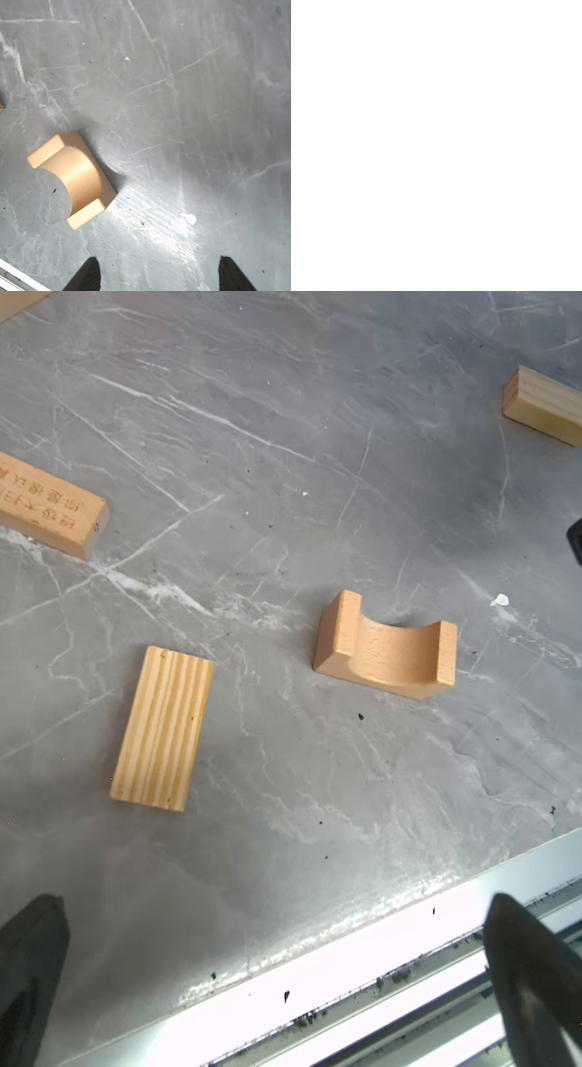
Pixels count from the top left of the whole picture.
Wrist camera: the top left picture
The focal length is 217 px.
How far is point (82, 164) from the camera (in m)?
0.17
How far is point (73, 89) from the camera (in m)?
0.17
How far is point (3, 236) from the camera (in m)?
0.19
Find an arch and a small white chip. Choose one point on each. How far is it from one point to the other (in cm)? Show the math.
Arch: pixel (75, 175), depth: about 16.7 cm
Small white chip: pixel (187, 219), depth: about 17.6 cm
Difference in the image plane: about 9.4 cm
Depth difference = 17.6 - 16.7 = 0.9 cm
Distance = sqrt(difference in the image plane^2 + depth difference^2) = sqrt(9.4^2 + 0.9^2) = 9.4 cm
